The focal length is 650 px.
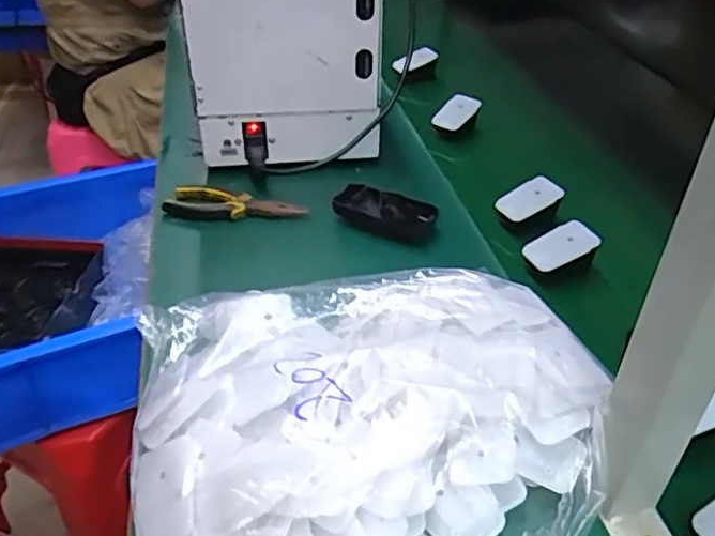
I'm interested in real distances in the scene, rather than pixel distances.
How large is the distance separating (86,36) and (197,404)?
3.903 ft

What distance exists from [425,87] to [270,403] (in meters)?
0.781

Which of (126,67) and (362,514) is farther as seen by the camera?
(126,67)

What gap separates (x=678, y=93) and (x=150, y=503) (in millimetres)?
1186

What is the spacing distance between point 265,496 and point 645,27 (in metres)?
1.346

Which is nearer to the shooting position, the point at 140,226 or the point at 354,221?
the point at 354,221

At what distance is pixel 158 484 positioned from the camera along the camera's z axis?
41.7 cm

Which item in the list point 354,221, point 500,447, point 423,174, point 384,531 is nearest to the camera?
point 384,531

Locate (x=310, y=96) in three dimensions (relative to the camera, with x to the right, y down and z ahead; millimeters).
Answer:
(-54, -201, 769)

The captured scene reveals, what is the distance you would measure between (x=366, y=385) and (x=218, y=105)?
1.416 feet

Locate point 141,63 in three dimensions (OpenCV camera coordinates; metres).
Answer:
(-0.453, -0.430, 1.385)

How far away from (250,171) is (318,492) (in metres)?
0.478

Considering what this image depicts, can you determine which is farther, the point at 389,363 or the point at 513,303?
the point at 513,303

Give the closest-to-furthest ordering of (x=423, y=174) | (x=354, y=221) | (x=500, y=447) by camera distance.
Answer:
(x=500, y=447) → (x=354, y=221) → (x=423, y=174)

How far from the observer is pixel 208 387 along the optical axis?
18.21 inches

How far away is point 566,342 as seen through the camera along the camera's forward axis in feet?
1.605

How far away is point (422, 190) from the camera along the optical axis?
30.49 inches

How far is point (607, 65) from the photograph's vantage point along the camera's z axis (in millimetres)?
1442

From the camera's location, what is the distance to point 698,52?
1.237m

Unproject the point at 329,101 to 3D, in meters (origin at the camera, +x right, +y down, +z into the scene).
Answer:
(-0.033, -0.197, 0.773)

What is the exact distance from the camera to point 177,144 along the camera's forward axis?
34.22 inches

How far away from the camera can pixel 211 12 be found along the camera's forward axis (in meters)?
0.692

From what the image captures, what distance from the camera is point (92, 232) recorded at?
3.431 ft
